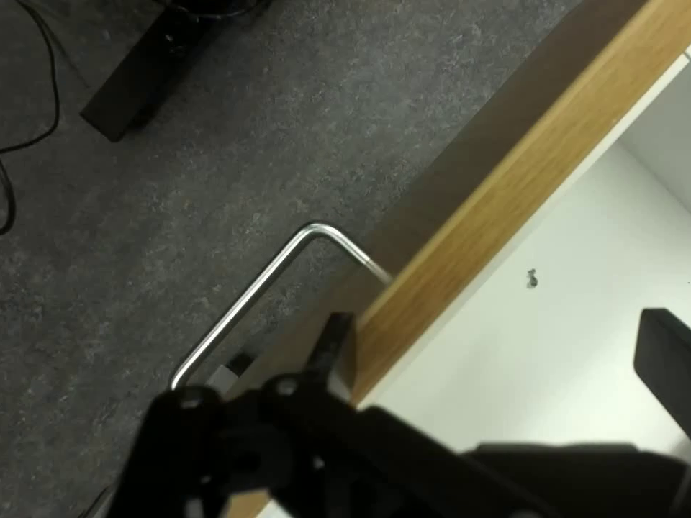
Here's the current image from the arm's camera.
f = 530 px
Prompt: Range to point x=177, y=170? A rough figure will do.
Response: Around 100 cm

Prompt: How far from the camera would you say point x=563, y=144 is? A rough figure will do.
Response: Around 14 cm

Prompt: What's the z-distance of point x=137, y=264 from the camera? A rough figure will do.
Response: Around 101 cm

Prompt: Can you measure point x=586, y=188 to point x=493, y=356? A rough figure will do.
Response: Around 10 cm

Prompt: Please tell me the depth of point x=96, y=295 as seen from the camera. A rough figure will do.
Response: Around 102 cm

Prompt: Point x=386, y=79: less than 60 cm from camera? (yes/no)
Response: No

